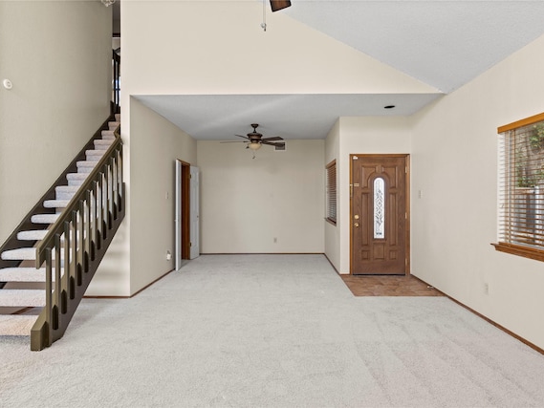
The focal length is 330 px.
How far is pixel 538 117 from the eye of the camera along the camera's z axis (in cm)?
270

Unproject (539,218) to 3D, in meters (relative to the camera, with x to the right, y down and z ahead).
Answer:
(2.28, 0.12, 2.77)

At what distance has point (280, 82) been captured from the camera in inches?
165

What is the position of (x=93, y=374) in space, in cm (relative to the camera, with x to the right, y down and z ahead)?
(-128, 122, 243)

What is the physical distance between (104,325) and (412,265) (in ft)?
14.7

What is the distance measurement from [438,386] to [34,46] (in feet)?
17.7

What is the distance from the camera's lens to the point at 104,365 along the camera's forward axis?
100 inches

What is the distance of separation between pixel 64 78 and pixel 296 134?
403 cm

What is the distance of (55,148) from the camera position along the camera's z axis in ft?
14.7

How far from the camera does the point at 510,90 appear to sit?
307 centimetres

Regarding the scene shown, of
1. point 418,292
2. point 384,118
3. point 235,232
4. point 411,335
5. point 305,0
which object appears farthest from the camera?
point 235,232

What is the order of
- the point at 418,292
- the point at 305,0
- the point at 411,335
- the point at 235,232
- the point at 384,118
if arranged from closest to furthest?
the point at 411,335
the point at 305,0
the point at 418,292
the point at 384,118
the point at 235,232

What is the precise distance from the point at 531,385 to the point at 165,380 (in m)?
2.48

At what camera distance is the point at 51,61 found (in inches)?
173

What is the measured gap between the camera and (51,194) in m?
4.34

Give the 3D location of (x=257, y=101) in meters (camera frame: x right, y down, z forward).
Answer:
(-0.19, -1.40, 4.55)

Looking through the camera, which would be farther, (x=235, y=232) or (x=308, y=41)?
(x=235, y=232)

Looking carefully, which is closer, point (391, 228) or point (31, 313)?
point (31, 313)

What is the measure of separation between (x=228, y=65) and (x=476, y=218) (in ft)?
11.3

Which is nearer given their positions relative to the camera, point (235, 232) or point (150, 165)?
point (150, 165)

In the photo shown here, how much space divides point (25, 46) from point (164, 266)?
3.47m

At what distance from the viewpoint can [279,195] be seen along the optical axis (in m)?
7.73

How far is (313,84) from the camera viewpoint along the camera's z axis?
13.8ft
